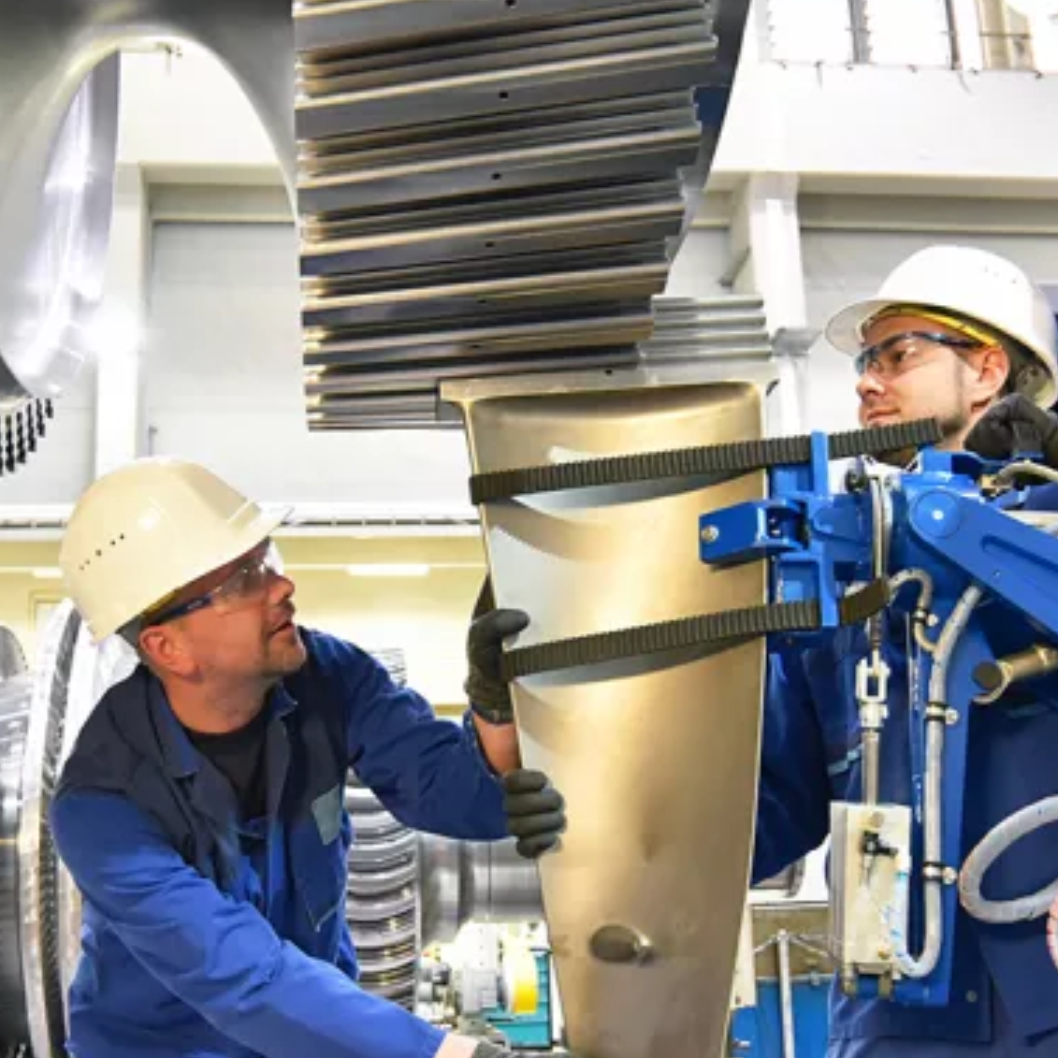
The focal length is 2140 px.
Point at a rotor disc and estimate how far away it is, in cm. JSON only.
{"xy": [46, 857], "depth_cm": 474.2}
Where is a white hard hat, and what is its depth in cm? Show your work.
Location: (969, 307)
Endpoints: (882, 287), (1056, 338)
Apparent size = √((1056 - 882)² + (338 - 287)²) = 181 px
True size ≈ 24.8 cm
Depth = focal length · true size / apparent size = 2140 · 24.8 / 181 = 293.2 cm
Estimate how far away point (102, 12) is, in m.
2.626
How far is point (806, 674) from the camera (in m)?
2.852
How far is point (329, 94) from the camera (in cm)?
215.7
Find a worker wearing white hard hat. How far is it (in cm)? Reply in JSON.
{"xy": [1006, 980], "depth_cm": 252.8}
